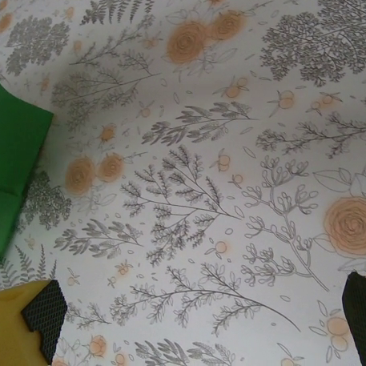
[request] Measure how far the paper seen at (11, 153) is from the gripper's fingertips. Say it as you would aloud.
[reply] Thirty-five centimetres
